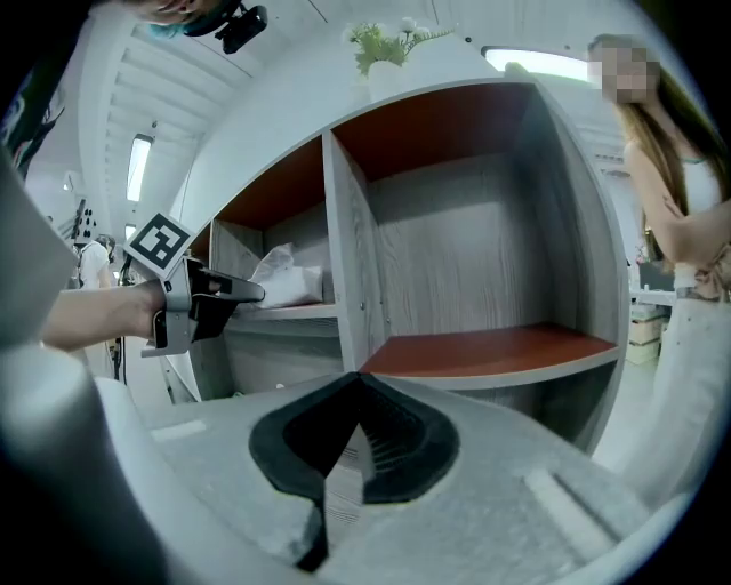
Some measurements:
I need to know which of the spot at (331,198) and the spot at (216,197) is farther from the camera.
spot at (216,197)
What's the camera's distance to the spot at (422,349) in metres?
0.189
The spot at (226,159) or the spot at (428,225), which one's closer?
spot at (428,225)
